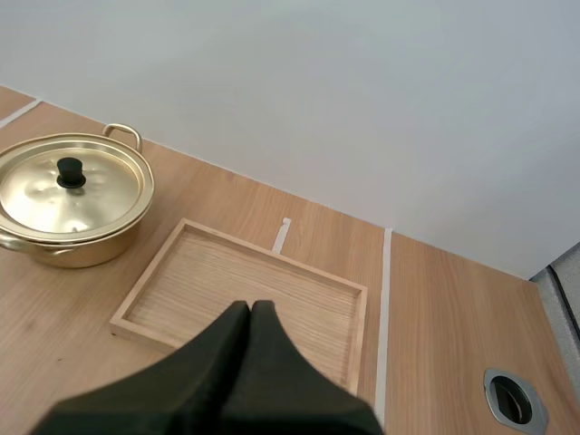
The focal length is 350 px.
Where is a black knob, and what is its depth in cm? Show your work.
Location: (72, 173)
Edges: (71, 158), (71, 188)
Span in the image = 188 - 158 = 30 px
True span: about 3.3 cm
Distance = focal length * true span / span in the image = 350 * 3.3 / 30 = 38.5 cm
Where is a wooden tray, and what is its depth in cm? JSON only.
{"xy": [246, 290], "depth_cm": 43.2}
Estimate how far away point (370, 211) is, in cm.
57.5
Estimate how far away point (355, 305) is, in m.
0.459
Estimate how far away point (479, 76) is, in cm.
40.0
